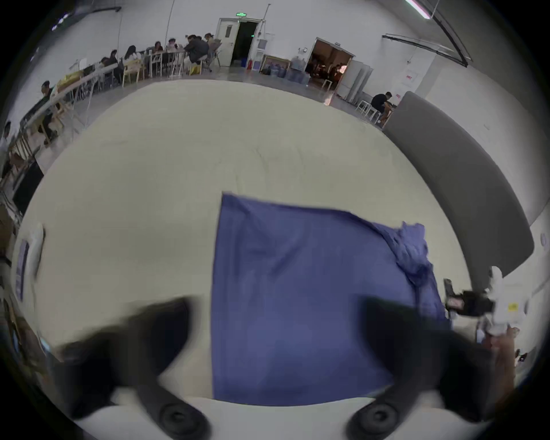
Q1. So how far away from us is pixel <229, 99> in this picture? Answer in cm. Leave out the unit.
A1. 58.1

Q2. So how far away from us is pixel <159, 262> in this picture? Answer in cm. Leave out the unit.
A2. 19.9

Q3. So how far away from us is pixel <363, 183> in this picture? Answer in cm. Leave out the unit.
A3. 45.5

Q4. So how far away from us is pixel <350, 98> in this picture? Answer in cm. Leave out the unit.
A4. 450.7

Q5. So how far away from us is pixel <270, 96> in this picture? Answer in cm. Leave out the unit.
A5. 73.9

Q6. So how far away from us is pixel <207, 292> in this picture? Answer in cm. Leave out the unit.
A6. 20.0

